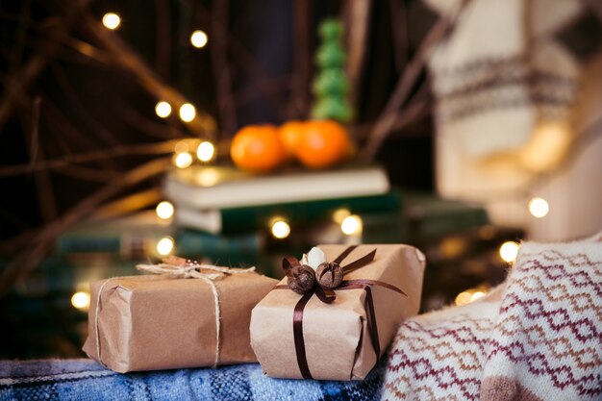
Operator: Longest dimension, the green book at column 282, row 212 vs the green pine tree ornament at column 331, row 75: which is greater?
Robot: The green book is larger.
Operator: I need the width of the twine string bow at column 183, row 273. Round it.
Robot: Around 4 inches, I'd say.
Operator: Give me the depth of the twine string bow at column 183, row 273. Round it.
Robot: Roughly 28 inches.
